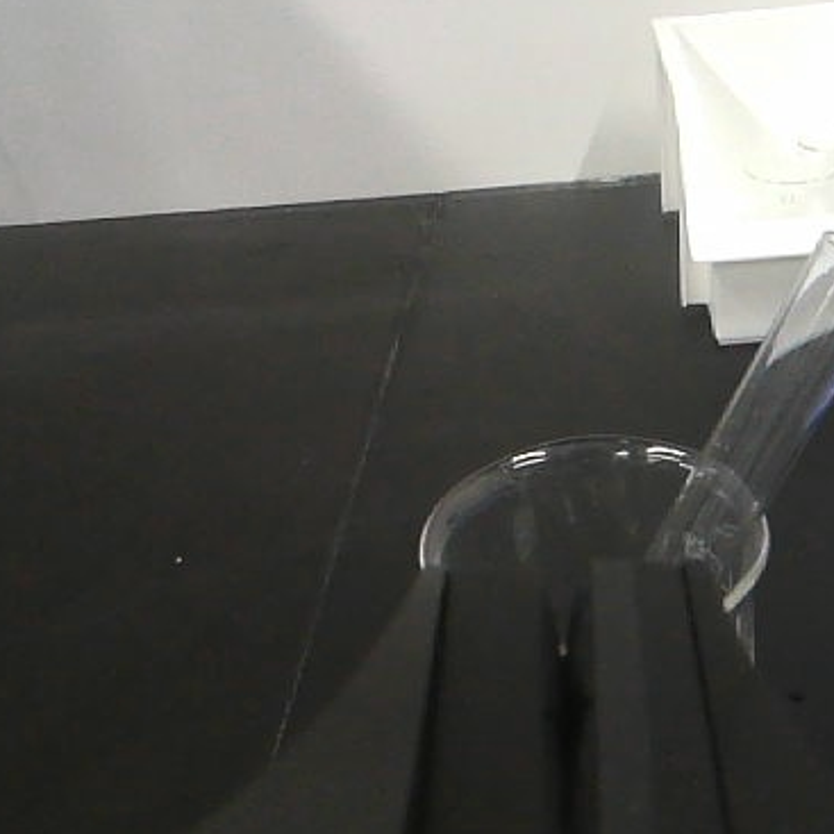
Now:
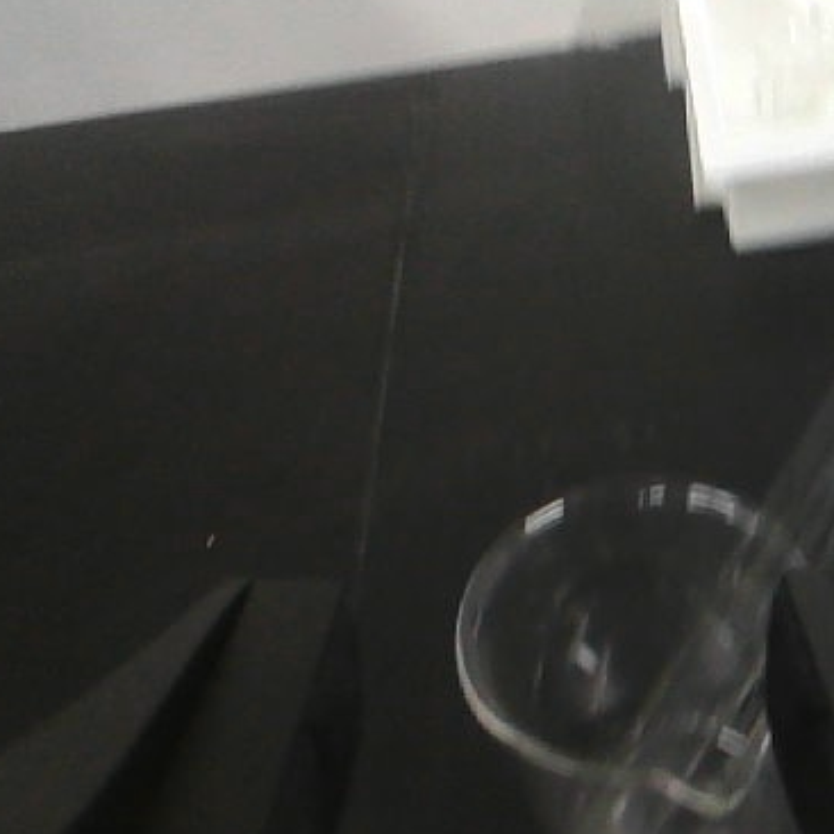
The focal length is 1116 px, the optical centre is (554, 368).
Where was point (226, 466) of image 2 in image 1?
[202, 502]
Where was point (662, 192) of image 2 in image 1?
[652, 297]
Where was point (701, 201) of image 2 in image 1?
[688, 299]
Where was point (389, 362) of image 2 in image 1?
[374, 421]
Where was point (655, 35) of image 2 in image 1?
[653, 174]
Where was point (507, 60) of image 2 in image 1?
[516, 190]
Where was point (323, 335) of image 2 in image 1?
[313, 397]
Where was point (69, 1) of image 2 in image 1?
[114, 109]
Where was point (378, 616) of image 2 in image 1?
[335, 633]
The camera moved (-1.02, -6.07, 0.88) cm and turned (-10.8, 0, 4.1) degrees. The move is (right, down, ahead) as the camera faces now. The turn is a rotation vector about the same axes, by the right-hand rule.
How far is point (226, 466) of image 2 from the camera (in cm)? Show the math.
Match in image 1: (202, 502)
Lens distortion: small
With the camera's turn undone = (202, 502) rotated by (10.8, 0, -4.1) degrees = (207, 316)
Parallax in y = 316 − 466 = -150 px
Pixels from centre = 316 − 368 = -52 px
Depth = (focal length × move down − pixels from centre × move ahead) ÷ parallax = (1116 × (-6.07) − (-52) × 0.88) ÷ (-150) = (-6774.12 − (-45.76)) ÷ (-150) = -6728.36 ÷ (-150) = 44.9 cm
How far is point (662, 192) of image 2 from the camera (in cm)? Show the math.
Match in image 1: (652, 297)
Lens distortion: small
With the camera's turn undone = (652, 297) rotated by (10.8, 0, -4.1) degrees = (642, 74)
Parallax in y = 74 − 192 = -118 px
Pixels from centre = 74 − 368 = -294 px
Depth = (focal length × move down − pixels from centre × move ahead) ÷ parallax = (1116 × (-6.07) − (-294) × 0.88) ÷ (-118) = (-6774.12 − (-258.72)) ÷ (-118) = -6515.4 ÷ (-118) = 55.2 cm
